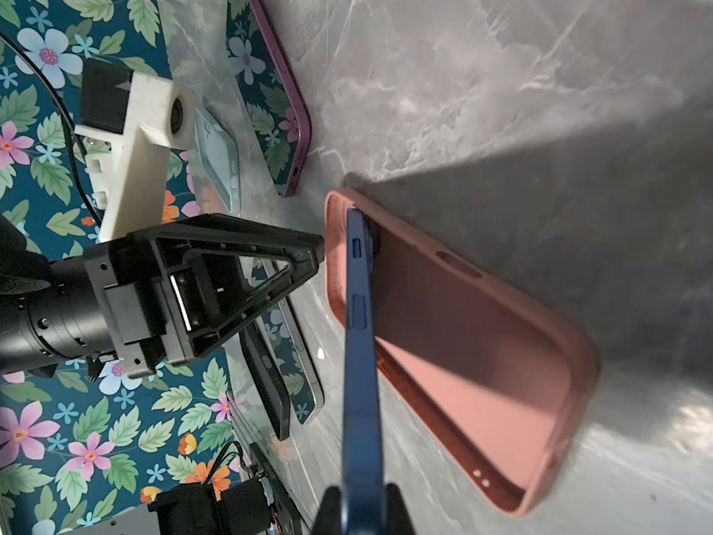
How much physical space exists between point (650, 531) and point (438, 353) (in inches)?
3.23

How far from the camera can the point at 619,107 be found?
9.6 centimetres

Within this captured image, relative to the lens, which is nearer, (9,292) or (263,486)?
(9,292)

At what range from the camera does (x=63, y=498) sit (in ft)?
2.25

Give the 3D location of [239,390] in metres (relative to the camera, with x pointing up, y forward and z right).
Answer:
(-0.199, 0.661, -0.200)

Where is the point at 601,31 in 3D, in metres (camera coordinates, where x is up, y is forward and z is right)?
(0.054, 0.097, 0.059)

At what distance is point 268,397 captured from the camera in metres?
0.47

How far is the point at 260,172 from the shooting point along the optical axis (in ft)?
1.14

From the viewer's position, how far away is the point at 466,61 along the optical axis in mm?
133

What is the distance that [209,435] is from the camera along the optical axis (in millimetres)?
802

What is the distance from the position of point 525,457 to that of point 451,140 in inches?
4.25

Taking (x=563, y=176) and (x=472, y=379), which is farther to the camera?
(x=472, y=379)

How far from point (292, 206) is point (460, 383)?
18.5 cm

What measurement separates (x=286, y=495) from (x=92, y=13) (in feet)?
2.67

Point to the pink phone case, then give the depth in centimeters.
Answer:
(470,355), 14.7 centimeters

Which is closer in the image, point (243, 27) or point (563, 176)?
point (563, 176)

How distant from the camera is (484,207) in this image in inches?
5.36

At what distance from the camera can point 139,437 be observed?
0.74 m
